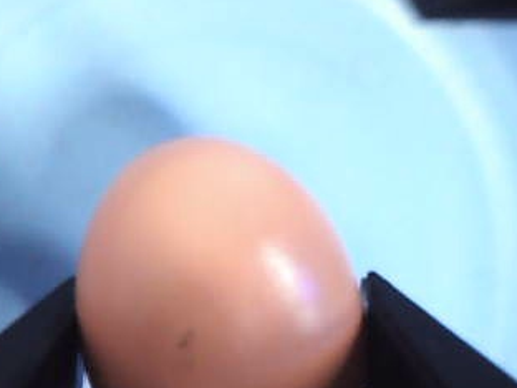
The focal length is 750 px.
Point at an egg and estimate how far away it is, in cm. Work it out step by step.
Pixel: (219, 295)
Edge pixels: (80, 327), (362, 320)
Apparent span = sqrt((362 - 80)^2 + (327 - 320)^2) = 282 px
Actual span: about 4.2 cm
Distance = focal length * actual span / apparent span = 750 * 4.2 / 282 = 11.2 cm
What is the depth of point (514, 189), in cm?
19.5
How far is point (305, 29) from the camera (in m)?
0.185
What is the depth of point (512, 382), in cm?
9.0
